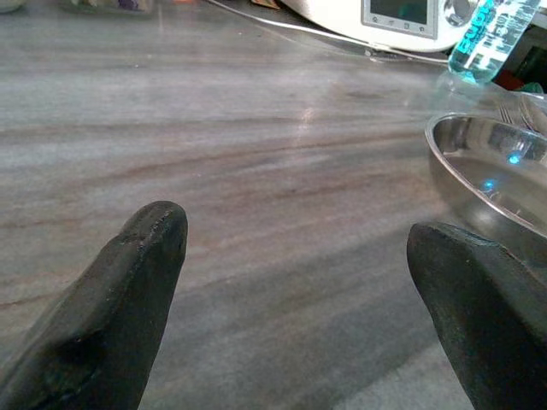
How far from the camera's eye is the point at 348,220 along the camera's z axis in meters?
0.187

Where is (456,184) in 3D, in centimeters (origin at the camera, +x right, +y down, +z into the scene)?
(10.4, -1.0, 19.6)

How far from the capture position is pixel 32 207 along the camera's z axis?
0.483 ft

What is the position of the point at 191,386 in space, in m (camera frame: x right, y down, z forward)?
(-0.026, 0.058, 0.108)

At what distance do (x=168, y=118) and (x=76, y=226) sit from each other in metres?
0.106

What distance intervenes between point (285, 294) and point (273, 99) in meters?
0.188

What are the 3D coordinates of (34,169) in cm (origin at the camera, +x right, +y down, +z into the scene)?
(-11.5, -1.5, 16.4)

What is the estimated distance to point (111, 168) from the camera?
0.579 ft

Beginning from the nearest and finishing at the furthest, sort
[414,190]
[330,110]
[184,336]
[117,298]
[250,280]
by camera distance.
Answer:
[117,298] < [184,336] < [250,280] < [414,190] < [330,110]

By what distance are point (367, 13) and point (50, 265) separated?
0.455m

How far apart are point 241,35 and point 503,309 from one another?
40.7cm

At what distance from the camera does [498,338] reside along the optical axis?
0.064 m

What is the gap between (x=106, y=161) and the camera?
0.590 ft

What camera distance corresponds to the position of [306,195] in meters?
0.196

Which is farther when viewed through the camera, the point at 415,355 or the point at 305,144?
the point at 305,144

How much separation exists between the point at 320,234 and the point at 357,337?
2.16 inches

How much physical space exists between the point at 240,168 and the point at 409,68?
361 mm

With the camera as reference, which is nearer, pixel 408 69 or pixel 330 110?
pixel 330 110

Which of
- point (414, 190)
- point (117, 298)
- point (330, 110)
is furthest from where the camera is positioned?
point (330, 110)

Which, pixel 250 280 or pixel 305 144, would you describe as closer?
pixel 250 280

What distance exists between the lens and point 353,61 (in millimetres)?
420

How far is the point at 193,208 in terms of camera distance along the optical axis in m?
0.168

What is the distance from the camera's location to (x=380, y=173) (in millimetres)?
232
